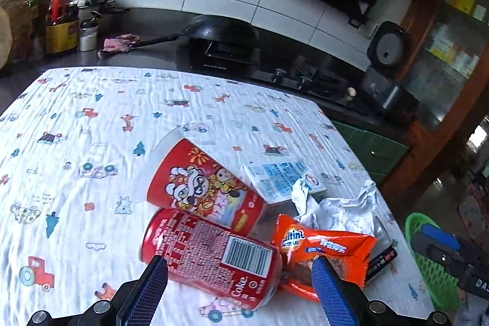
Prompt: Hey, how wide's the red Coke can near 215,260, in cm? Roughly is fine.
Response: 5

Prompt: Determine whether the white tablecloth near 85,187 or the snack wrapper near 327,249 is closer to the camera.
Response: snack wrapper

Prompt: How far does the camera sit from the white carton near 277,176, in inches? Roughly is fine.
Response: 12

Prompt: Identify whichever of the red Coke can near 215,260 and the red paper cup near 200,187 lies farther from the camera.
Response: red paper cup

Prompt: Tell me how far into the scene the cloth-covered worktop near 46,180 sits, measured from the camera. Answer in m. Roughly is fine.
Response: 0.23

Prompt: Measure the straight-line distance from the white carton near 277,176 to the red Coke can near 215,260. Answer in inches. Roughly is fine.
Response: 6

